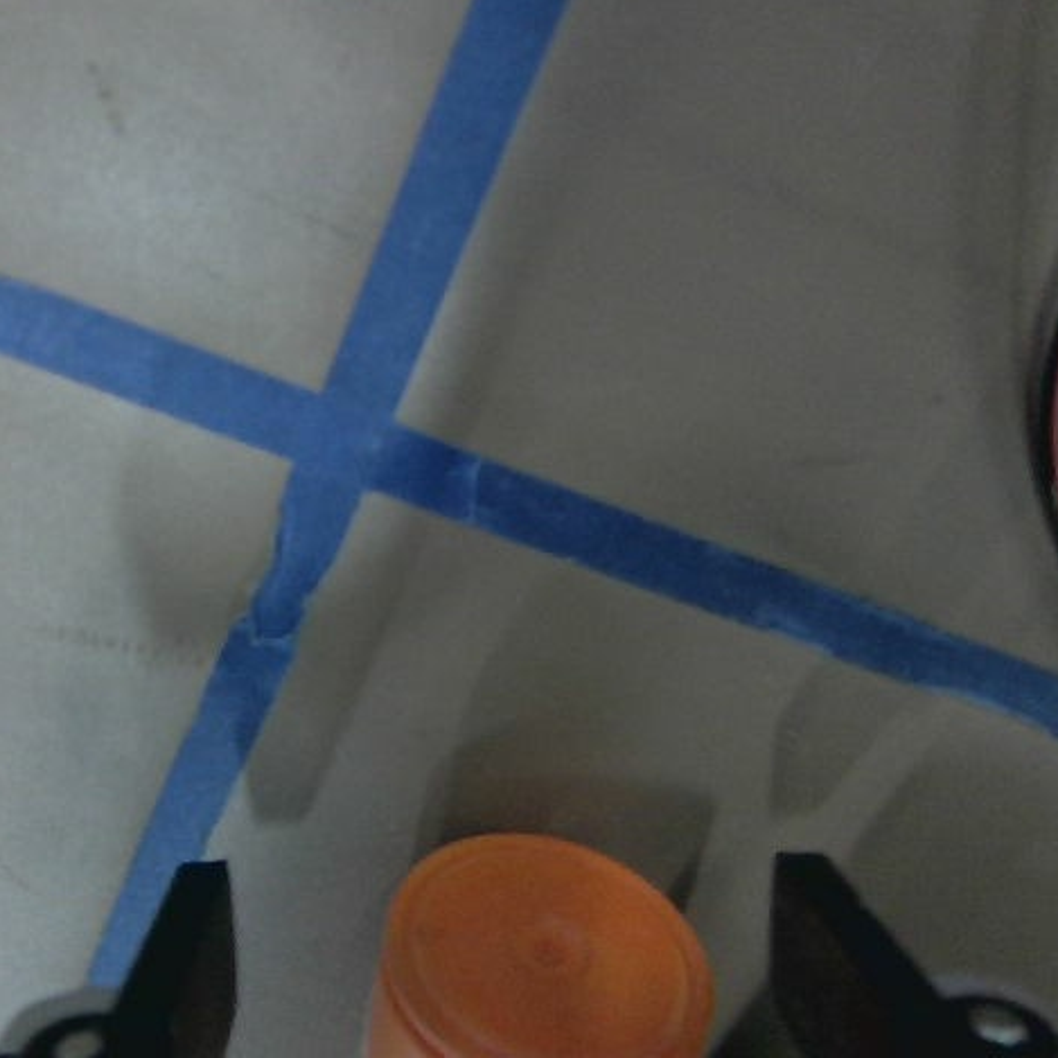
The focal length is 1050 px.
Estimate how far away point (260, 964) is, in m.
0.177
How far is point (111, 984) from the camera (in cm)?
17.7
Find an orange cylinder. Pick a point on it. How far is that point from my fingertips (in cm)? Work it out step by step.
Where the fingertips would meet: pixel (495, 895), depth: about 16.0 cm
Orange cylinder: pixel (531, 946), depth: about 14.4 cm
Ahead = object depth - fingertip depth = 14.4 - 16.0 = -1.6 cm
Right of the fingertips: about 0.4 cm
Down from the fingertips: about 0.1 cm
Total distance = sqrt(ahead^2 + right^2 + down^2) = sqrt((-1.6)^2 + 0.4^2 + 0.1^2) = 1.7 cm
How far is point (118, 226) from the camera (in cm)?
12.6
